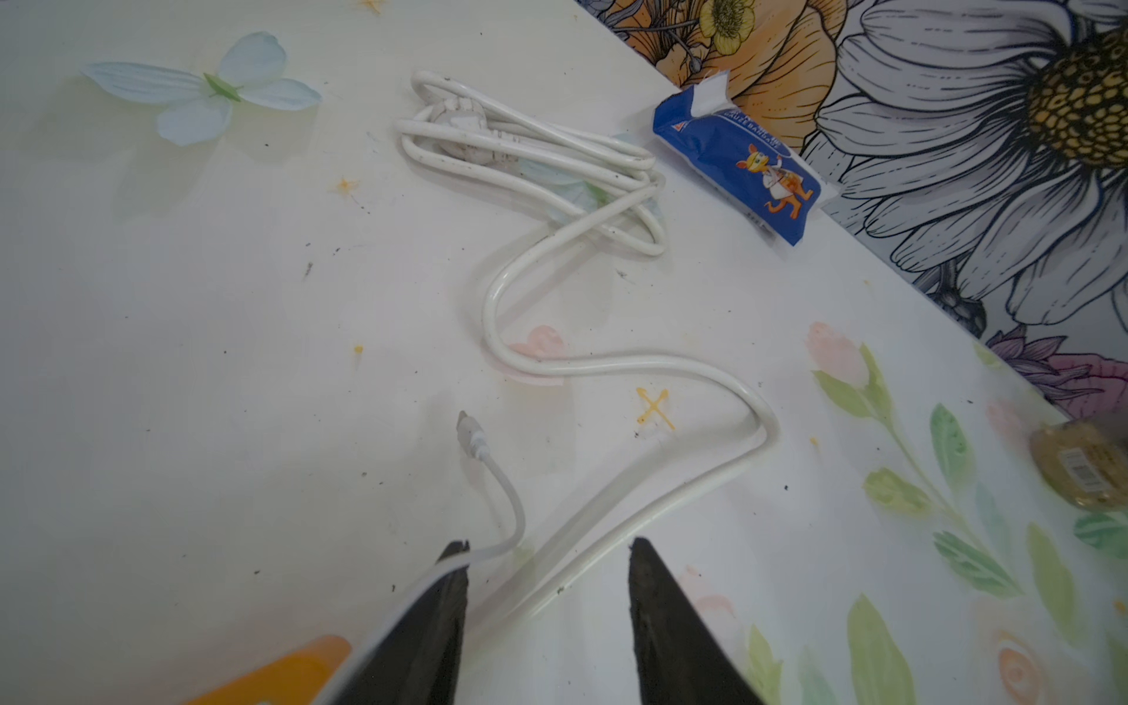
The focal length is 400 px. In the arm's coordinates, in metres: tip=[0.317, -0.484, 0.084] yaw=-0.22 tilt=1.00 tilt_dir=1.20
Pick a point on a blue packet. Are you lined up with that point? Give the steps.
Blue packet: at (734, 153)
Going straight down, the gripper lands at: (509, 571)
Error right in the picture ≈ 0.153 m
Error up in the picture ≈ 0.259 m
Picture right, in the arm's axes = (cos(yaw), sin(yaw)) = (cos(-0.22), sin(-0.22)) = (0.976, -0.218)
Picture up, in the arm's axes = (-sin(yaw), cos(yaw)) = (0.218, 0.976)
Move = error right · picture right + error up · picture up = 0.153 · (0.976, -0.218) + 0.259 · (0.218, 0.976) = (0.206, 0.219) m
Target = tip + move = (0.317, -0.484) + (0.206, 0.219) = (0.523, -0.265) m
Distance to move = √(0.206² + 0.219²) = 0.301 m
Lined up (within 0.02 m)? 0.301 ≥ 0.02, so no
